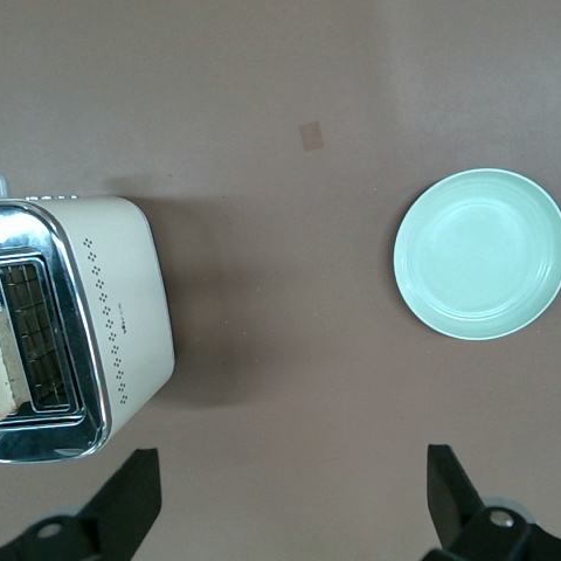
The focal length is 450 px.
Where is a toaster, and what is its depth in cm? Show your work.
Pixel: (68, 263)
Edge pixels: (56, 197), (64, 460)
Apparent size = √((64 − 56)² + (460 − 197)²) = 263 px
Physical size ≈ 25.0 cm
Distance from the camera = focal length × physical size / apparent size = 450 × 25.0 / 263 = 42.8 cm
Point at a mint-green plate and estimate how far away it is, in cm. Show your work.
Pixel: (480, 246)
Edge pixels: (482, 170), (482, 339)
Apparent size = 339 − 170 = 169 px
Physical size ≈ 19.8 cm
Distance from the camera = focal length × physical size / apparent size = 450 × 19.8 / 169 = 52.7 cm
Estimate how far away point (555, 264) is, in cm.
52.3
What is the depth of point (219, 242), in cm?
55.8
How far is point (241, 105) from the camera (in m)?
0.522
